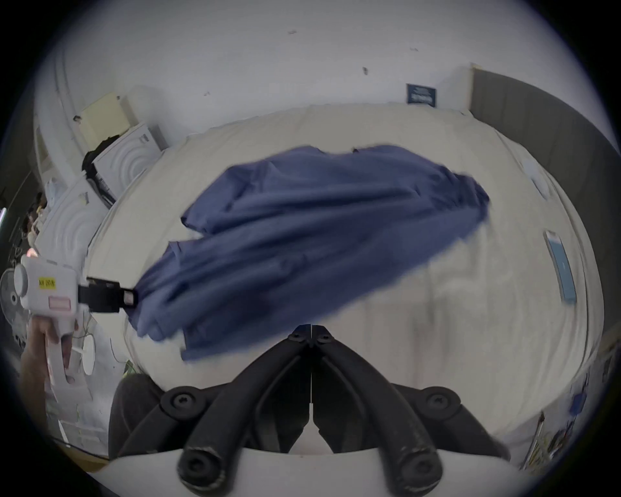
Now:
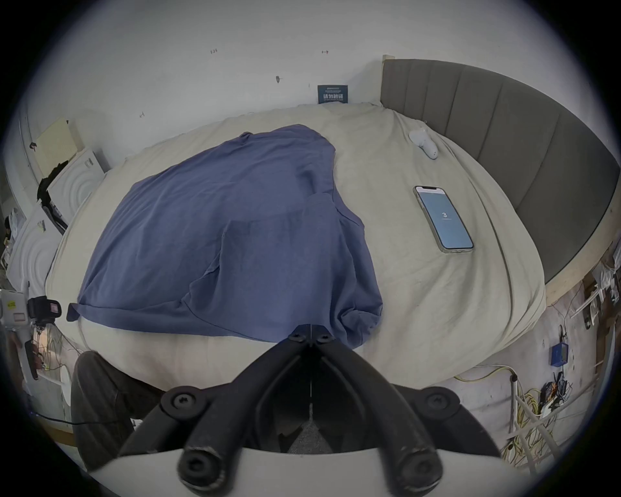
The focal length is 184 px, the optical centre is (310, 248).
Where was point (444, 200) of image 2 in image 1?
[561, 249]
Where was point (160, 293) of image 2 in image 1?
hidden
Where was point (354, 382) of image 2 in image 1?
on the gripper
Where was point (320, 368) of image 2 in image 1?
on the gripper
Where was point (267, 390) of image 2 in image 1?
on the gripper
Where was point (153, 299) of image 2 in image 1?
hidden
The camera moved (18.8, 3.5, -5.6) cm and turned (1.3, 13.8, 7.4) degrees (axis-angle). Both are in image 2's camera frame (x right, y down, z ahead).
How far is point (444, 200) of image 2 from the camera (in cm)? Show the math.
Same point in image 1: (561, 249)
Lens distortion: too large to triangulate
Estimated depth ≈ 27.4 cm
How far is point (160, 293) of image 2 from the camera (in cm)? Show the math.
Same point in image 1: hidden, so can't triangulate
Estimated depth ≈ 20.9 cm
